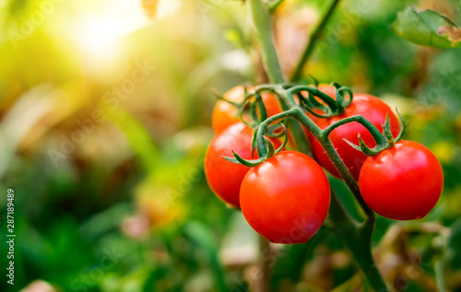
Question: Not the pixel distance, the real one: how far is the ripe red tomato at pixel 286,197 from the thick green stem at pixel 335,159?
[1] 6.4 centimetres [2] 2.5 centimetres [3] 4.0 centimetres
Answer: 2

Question: Tell me the distance from the viewpoint to the thick green stem at pixel 335,159.
[1] 25.4 centimetres [2] 17.2 centimetres
Answer: 1

Question: In this image, is the ripe red tomato at pixel 286,197 over 20 centimetres away from the camera?
[1] Yes [2] No
Answer: 1

Question: Along the camera's viewing axis, how much farther is the point at 335,210 than the point at 310,219?
[1] 4.1 centimetres [2] 2.5 centimetres
Answer: 1

